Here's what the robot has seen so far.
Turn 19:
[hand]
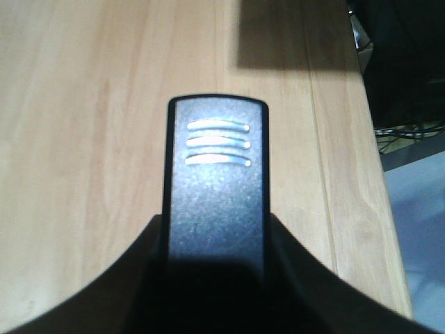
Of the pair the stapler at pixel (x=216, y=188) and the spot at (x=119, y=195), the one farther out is the spot at (x=119, y=195).
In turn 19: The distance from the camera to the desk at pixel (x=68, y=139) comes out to 0.26 m.
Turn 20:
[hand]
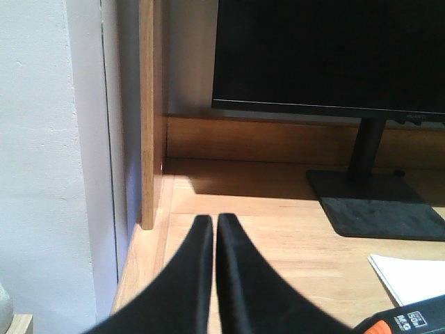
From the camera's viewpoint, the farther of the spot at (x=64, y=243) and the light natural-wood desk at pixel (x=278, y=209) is the light natural-wood desk at pixel (x=278, y=209).
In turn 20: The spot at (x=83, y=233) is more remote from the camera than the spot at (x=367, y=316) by 0.09 m.
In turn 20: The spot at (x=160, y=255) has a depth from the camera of 0.40 m.
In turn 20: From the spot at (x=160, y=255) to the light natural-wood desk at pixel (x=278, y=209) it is 0.20 m.
